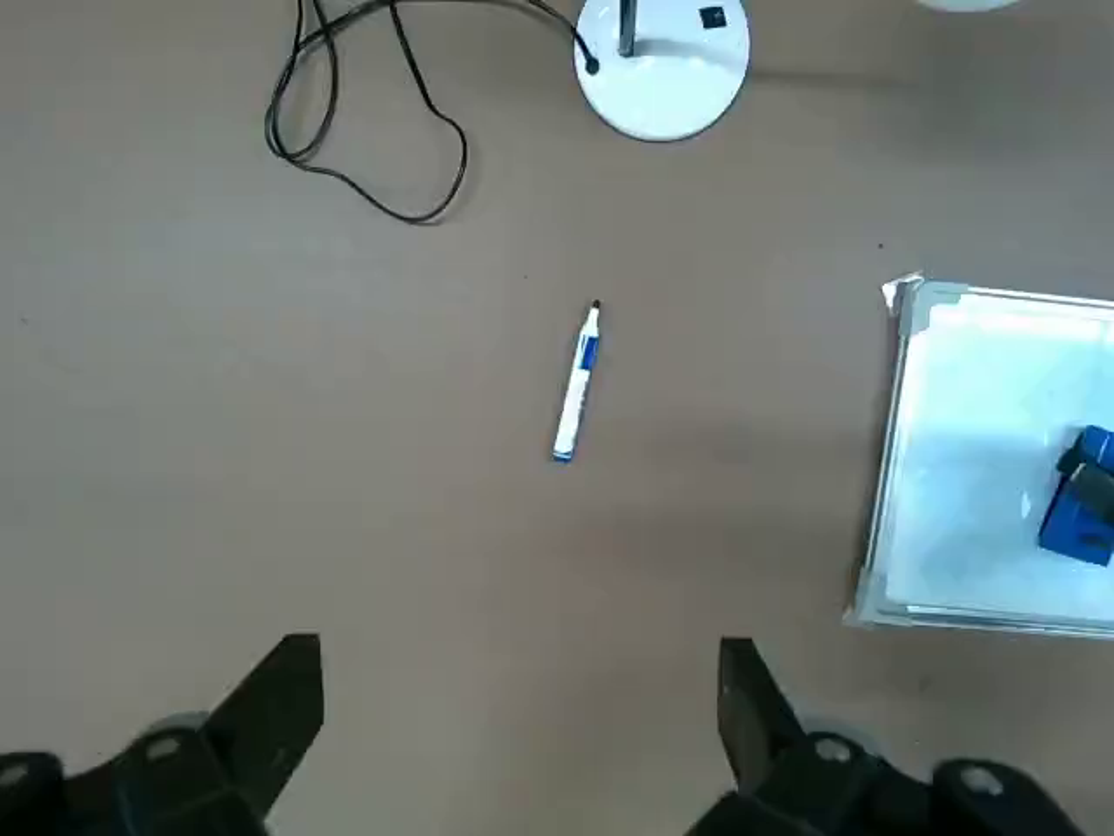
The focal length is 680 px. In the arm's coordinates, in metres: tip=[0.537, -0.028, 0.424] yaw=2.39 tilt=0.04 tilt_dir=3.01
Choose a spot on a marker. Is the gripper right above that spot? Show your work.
Marker: pixel (589, 331)
Spot straight below the gripper: (542, 436)
Gap right in the image ~ 0.039 m
Gap up in the image ~ 0.087 m
Image right, in the arm's axes = (cos(yaw), sin(yaw)) = (cos(2.39), sin(2.39)) = (-0.731, 0.683)
Image up, in the arm's axes = (-sin(yaw), cos(yaw)) = (-0.683, -0.731)
Move = gap right * image right + gap up * image up = 0.039 * (-0.731, 0.683) + 0.087 * (-0.683, -0.731) = (-0.088, -0.037) m
Goal = tip + move = (0.537, -0.028) + (-0.088, -0.037) = (0.449, -0.065) m
Distance to move = sqrt((-0.088)**2 + (-0.037)**2) = 0.095 m
Lined up (within 0.02 m)? 0.095 >= 0.02, so no
